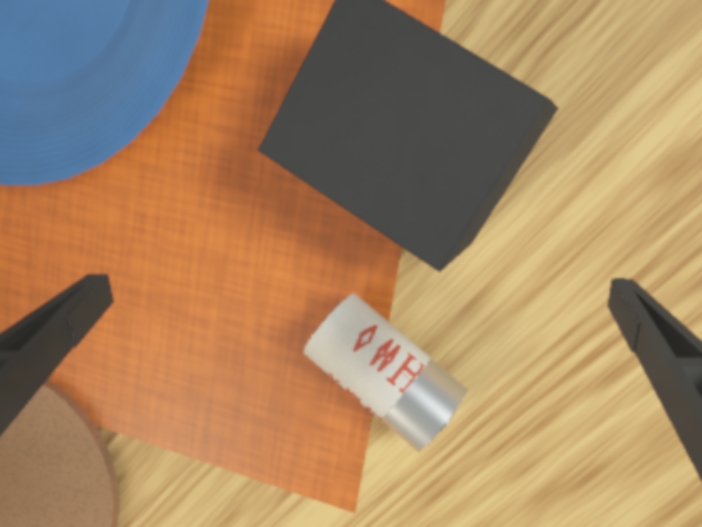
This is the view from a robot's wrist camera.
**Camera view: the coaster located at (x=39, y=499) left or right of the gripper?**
left

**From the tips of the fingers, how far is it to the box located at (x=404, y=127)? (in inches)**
2.3 in

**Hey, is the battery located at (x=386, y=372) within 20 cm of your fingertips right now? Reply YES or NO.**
YES

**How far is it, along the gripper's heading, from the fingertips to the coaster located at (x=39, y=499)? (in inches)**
3.8 in

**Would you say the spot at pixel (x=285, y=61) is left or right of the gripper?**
left

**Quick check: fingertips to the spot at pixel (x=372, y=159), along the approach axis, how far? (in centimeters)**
5.4 cm

